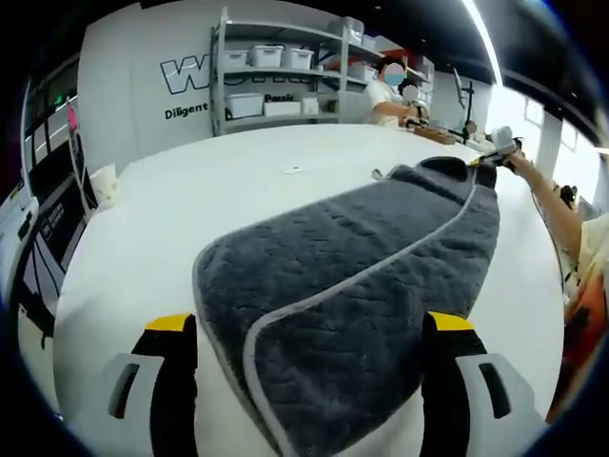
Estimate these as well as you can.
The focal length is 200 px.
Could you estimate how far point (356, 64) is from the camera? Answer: approx. 214.5 centimetres
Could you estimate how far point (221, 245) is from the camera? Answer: approx. 19.5 centimetres
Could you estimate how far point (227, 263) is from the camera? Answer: approx. 17.6 centimetres
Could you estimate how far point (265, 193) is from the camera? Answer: approx. 30.4 centimetres
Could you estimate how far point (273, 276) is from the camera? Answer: approx. 16.6 centimetres
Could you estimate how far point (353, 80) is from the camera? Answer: approx. 206.9 centimetres
